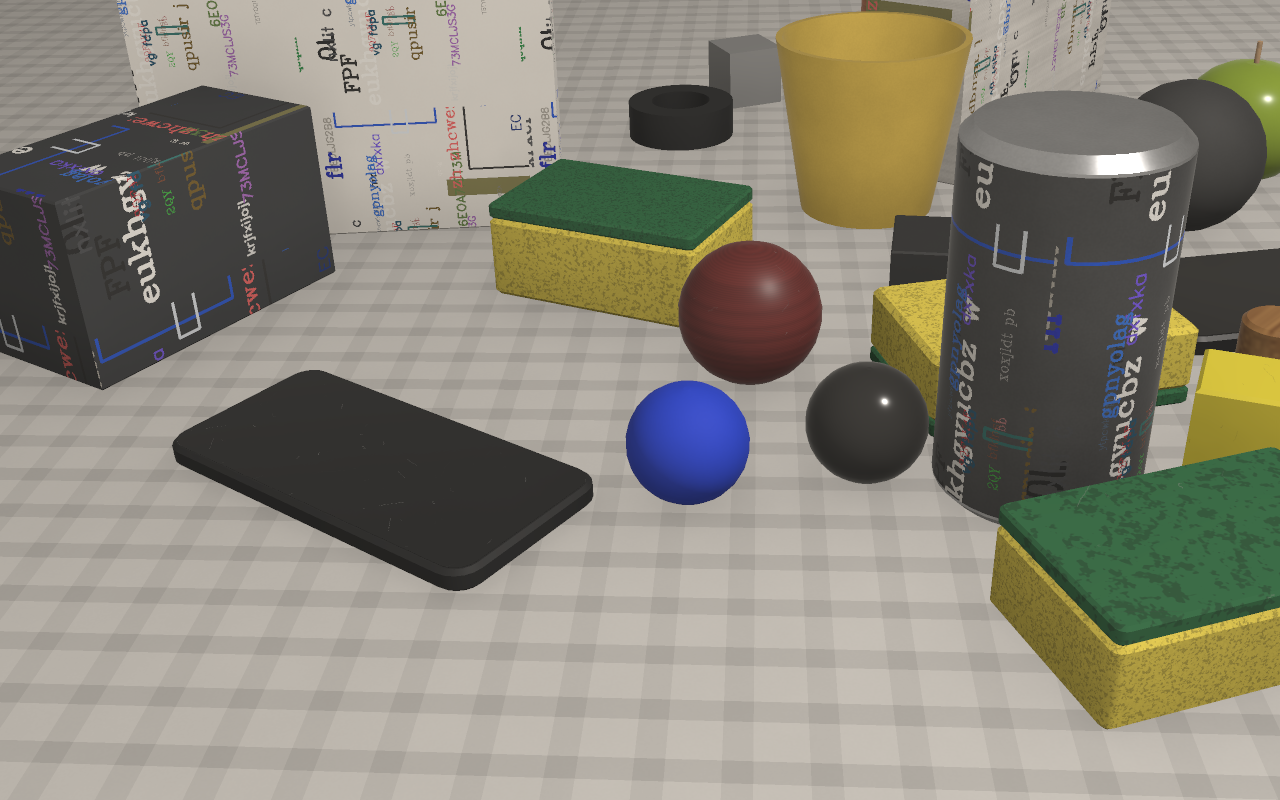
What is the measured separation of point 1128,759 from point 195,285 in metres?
0.391

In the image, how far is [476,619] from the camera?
0.405 m

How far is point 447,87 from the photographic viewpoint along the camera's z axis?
0.633m

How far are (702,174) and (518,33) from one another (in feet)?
0.453

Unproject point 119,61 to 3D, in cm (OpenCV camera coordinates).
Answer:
(-35.3, -22.9, 94.9)

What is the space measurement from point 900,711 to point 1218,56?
654 mm

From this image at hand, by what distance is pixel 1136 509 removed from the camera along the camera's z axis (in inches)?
15.09

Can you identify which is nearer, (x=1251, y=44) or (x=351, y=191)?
(x=351, y=191)

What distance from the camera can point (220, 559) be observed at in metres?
0.436

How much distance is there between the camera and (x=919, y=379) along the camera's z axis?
1.597 ft

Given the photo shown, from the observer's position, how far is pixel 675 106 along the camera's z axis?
78.6 centimetres

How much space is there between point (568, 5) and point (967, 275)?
700 millimetres

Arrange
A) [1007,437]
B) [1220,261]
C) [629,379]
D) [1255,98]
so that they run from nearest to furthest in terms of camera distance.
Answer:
1. [1007,437]
2. [629,379]
3. [1220,261]
4. [1255,98]

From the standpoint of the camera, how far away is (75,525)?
45.5 cm

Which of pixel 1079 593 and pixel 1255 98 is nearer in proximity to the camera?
pixel 1079 593

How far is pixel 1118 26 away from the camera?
0.940 metres

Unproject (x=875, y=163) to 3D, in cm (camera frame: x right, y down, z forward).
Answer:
(10.6, -10.6, 62.8)
